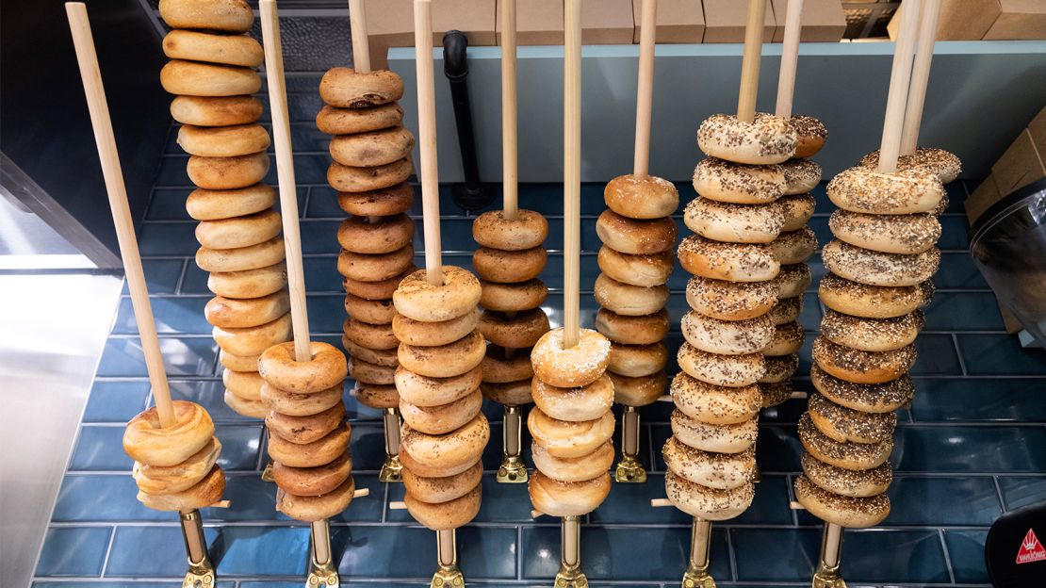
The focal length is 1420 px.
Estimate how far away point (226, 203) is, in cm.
147.0
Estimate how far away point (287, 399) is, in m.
1.45
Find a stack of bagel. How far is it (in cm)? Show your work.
Pixel: (731, 311)
Opposite edges: (706, 518), (757, 113)
Apparent size = sqrt((757 - 706)**2 + (518 - 113)**2) = 408 px
Physical size ~ 40.0 cm
Depth = focal length * physical size / apparent size = 1420 * 40.0 / 408 = 139.2 cm
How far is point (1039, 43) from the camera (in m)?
1.66
